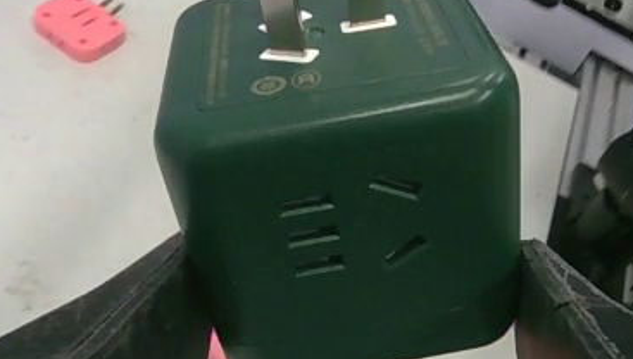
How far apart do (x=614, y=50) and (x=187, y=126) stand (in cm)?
86.4

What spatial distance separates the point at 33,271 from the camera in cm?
52.8

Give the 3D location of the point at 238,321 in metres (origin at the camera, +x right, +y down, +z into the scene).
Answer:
(-0.013, 0.024, 0.128)

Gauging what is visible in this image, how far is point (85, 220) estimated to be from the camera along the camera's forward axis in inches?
22.14

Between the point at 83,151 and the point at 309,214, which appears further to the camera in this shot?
the point at 83,151

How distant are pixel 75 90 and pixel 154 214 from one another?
0.443 ft

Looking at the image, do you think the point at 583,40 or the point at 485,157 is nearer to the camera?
the point at 485,157

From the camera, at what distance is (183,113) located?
114 millimetres

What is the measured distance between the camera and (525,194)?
2.336ft

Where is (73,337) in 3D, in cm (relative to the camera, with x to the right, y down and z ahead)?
(-2.9, 1.9, 9.5)

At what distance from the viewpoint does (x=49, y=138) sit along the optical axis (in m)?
0.597

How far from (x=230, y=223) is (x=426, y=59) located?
0.039 metres

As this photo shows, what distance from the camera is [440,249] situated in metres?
0.121

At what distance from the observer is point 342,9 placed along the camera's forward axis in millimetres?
131

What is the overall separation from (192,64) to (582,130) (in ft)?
2.419

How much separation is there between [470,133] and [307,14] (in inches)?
1.55

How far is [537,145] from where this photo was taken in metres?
0.760

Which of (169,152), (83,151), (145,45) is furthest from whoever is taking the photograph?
(145,45)

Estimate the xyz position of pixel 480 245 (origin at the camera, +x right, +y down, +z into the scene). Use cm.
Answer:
(2.7, 1.1, 12.2)

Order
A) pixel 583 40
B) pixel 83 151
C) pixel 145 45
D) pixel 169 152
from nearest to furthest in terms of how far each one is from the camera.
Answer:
pixel 169 152, pixel 83 151, pixel 145 45, pixel 583 40

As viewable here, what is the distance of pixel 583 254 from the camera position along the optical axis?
0.671 metres

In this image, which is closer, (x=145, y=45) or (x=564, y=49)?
(x=145, y=45)

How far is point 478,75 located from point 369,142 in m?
0.019
